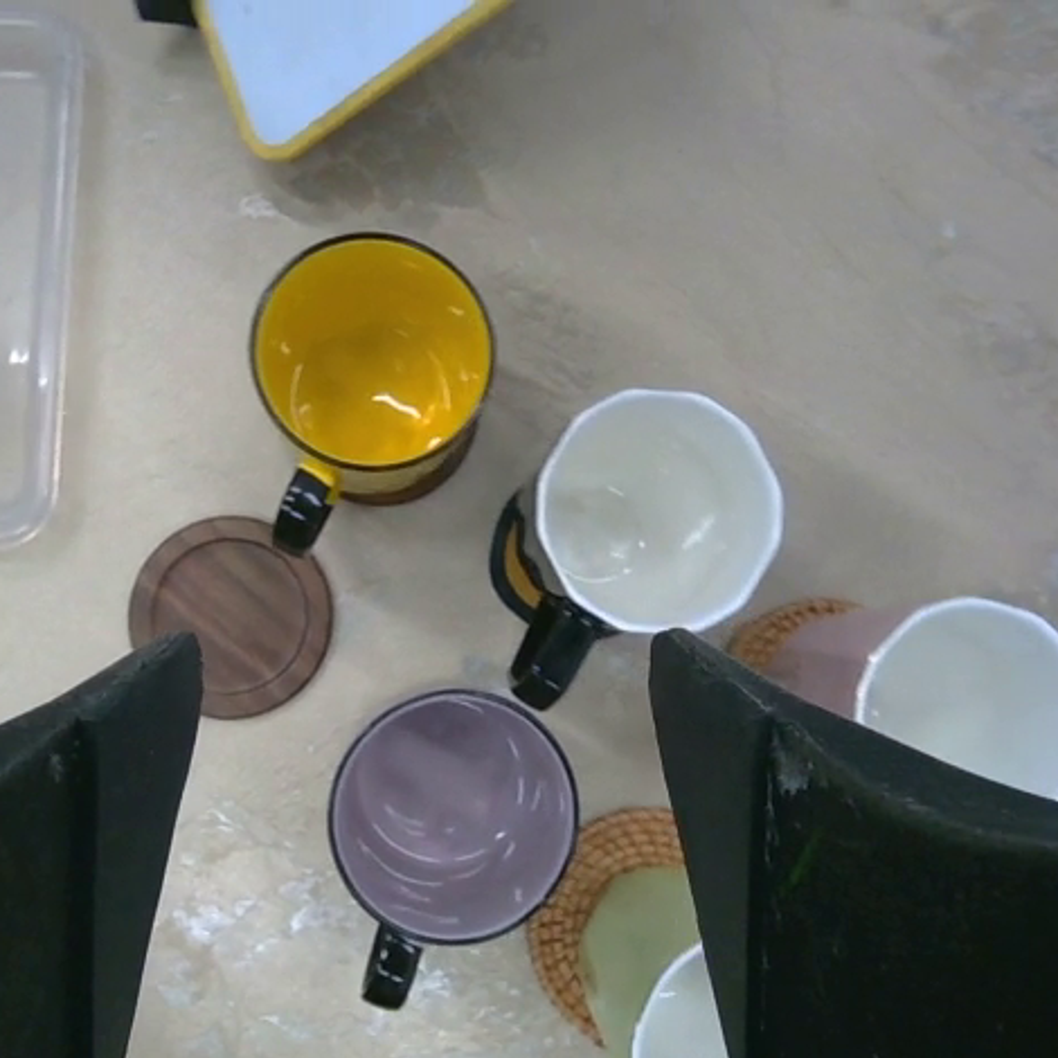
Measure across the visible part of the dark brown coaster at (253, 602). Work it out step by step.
True size ≈ 9.0 cm
Edge pixels: (163, 543), (307, 682)
Size in the image = √((307 − 163)² + (682 − 543)²) = 200 px
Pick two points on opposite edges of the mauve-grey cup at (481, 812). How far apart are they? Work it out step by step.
True size ≈ 8.7 cm
Edge pixels: (332, 832), (576, 801)
Size in the image = √((576 − 332)² + (832 − 801)²) = 246 px
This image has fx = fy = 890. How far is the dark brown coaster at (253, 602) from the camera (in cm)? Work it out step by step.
Distance = focal length × true size / size in the image = 890 × 9.0 / 200 = 40.0 cm
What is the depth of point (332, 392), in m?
0.400
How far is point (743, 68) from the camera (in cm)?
43.3
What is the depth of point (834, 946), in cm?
8.3
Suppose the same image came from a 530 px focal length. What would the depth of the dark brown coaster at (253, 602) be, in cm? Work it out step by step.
Distance = focal length × true size / size in the image = 530 × 9.0 / 200 = 23.9 cm
